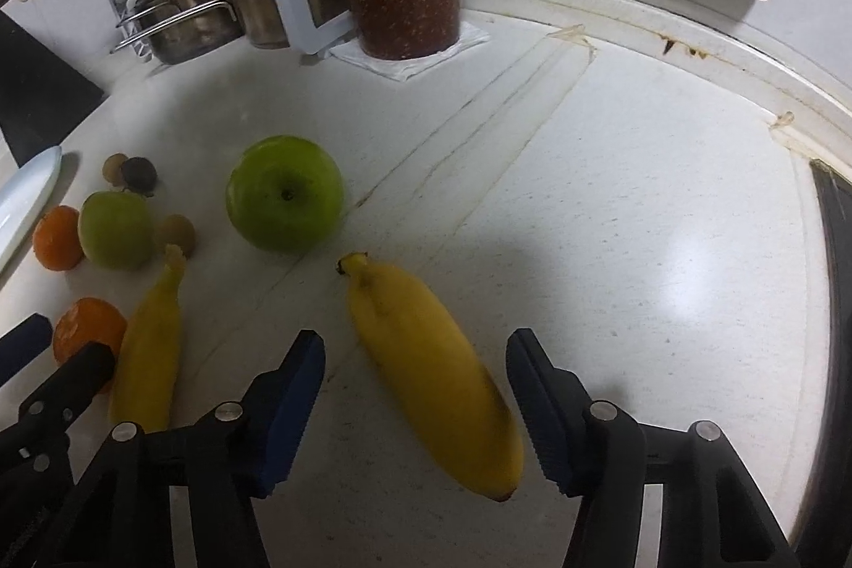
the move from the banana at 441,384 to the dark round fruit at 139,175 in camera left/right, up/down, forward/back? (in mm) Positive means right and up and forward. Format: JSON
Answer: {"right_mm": -197, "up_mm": 86, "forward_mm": 104}
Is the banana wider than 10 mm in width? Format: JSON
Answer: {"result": true}
